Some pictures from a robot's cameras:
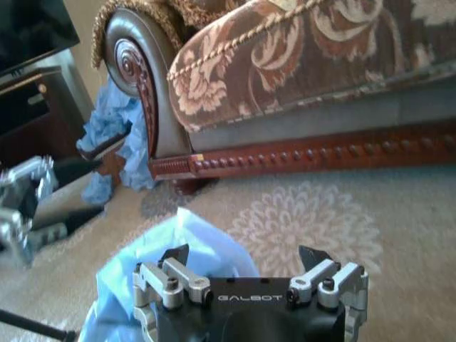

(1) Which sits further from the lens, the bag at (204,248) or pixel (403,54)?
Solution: Pixel (403,54).
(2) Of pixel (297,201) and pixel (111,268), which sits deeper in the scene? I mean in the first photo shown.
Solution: Pixel (297,201).
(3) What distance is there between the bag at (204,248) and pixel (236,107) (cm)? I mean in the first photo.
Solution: Around 41.6cm.
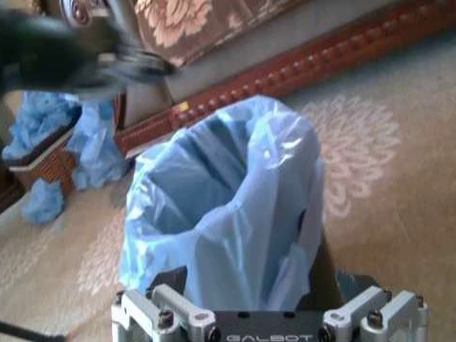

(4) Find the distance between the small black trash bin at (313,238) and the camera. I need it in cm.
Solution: Around 31.3cm.
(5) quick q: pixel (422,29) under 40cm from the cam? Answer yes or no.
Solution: No.
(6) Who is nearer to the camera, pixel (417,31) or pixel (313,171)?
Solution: Pixel (313,171).
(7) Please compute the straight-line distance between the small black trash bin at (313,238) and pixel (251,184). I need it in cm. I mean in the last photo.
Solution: Around 8.7cm.
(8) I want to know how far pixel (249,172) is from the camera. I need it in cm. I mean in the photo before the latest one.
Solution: Around 82.8cm.
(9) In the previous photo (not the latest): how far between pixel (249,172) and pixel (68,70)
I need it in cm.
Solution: Around 203.2cm.
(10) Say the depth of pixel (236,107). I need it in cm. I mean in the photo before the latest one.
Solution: Around 65.4cm.
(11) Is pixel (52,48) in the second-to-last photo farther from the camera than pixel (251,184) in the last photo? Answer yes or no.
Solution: Yes.
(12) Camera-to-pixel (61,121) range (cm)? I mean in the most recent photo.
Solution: Around 149.4cm.
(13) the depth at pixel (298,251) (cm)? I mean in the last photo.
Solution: Around 29.4cm.
